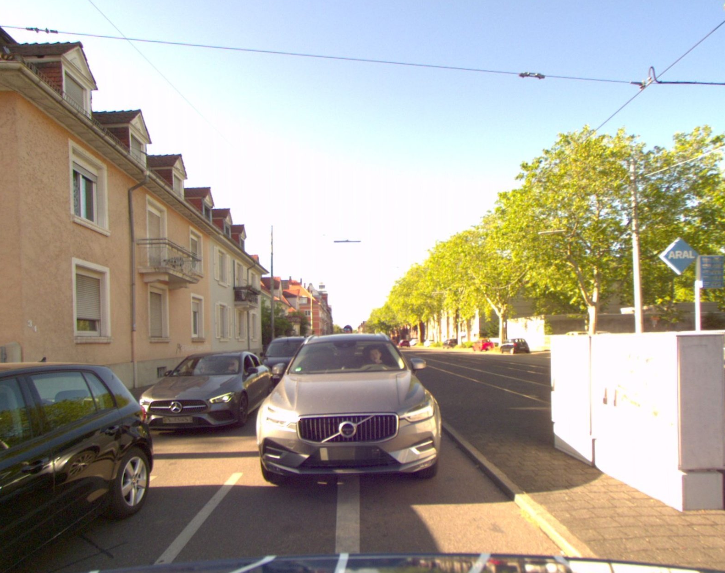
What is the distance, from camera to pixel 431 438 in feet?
13.2

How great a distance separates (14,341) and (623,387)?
1126 cm

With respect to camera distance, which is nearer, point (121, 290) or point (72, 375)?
point (72, 375)

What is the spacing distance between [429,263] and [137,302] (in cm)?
5560

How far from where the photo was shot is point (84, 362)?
432 inches

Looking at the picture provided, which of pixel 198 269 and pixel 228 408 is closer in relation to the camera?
pixel 228 408

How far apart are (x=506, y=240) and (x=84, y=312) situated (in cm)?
3021

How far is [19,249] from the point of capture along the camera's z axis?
9.17 meters

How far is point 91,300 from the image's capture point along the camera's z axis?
39.1 ft

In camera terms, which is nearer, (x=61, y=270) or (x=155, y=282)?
(x=61, y=270)

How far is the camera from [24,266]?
30.4 ft

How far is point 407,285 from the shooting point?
77663 millimetres

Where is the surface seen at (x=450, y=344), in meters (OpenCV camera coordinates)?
(13.49, 9.08, 64.52)

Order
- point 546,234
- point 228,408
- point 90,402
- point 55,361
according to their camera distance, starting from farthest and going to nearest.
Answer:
point 546,234 > point 55,361 > point 228,408 > point 90,402

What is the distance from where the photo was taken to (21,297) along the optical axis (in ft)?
29.7

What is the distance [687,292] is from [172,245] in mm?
56053

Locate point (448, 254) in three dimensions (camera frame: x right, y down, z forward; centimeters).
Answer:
(1001, -349, 5101)

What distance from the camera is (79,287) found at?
11411 mm

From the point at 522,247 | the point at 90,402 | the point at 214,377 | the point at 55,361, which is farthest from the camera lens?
the point at 522,247

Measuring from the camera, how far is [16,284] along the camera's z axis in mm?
9005

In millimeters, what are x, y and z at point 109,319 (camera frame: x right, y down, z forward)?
(-7710, 1030, 12325)

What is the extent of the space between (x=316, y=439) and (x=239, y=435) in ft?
13.9

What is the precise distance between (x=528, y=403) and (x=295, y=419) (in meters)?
7.45
